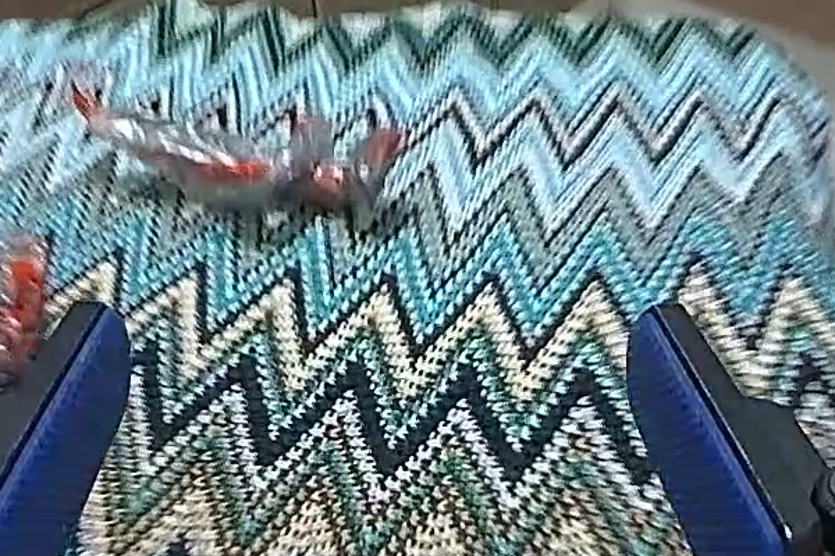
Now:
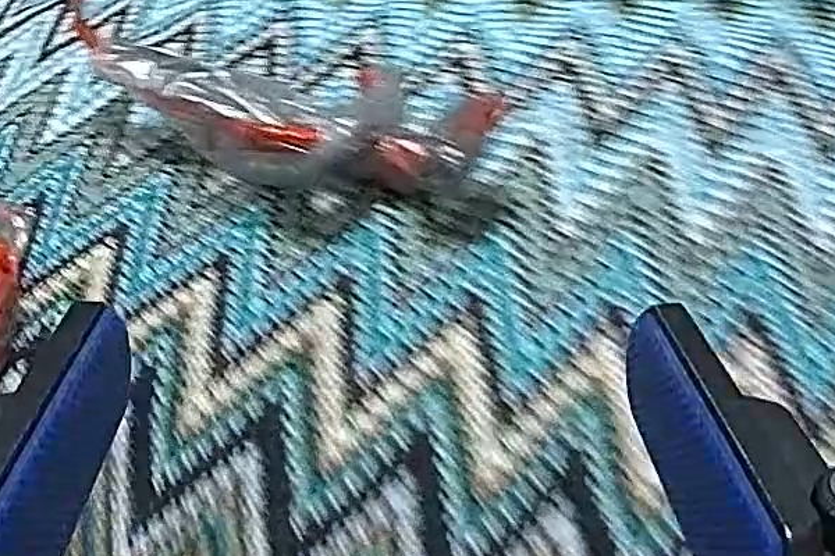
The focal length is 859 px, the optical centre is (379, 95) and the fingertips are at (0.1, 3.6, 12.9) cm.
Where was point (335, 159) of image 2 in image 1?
[280, 187]
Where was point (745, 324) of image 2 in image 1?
[590, 280]
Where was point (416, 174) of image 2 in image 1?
[342, 194]
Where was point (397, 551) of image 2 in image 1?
[347, 446]
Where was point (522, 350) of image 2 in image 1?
[426, 307]
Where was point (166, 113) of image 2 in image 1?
[147, 162]
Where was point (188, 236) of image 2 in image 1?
[172, 250]
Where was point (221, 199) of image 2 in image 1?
[195, 222]
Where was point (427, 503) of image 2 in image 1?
[367, 413]
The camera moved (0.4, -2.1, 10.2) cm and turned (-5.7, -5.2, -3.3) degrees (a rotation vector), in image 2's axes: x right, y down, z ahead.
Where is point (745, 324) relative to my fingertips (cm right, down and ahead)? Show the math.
Same point in image 1: (590, 280)
Lens distortion: too large to triangulate
Depth ≈ 23.2 cm
Right of the camera ≈ 10.9 cm
Down from the camera ≈ 6.8 cm
Offset = (right, down, depth) − fingertips = (10.9, 6.8, 23.2) − (0.1, 3.6, 12.9) = (10.8, 3.2, 10.3) cm
Would the fingertips close on that exact spot? no
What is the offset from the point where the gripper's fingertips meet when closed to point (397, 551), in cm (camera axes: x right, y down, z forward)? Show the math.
Same point in image 1: (347, 446)
Lens distortion: too large to triangulate
Depth ≈ 19.6 cm
Right of the camera ≈ 0.4 cm
Down from the camera ≈ 11.6 cm
Offset = (right, down, depth) − fingertips = (0.4, 11.6, 19.6) − (0.1, 3.6, 12.9) = (0.3, 8.0, 6.7) cm
Would the fingertips close on that exact spot? no
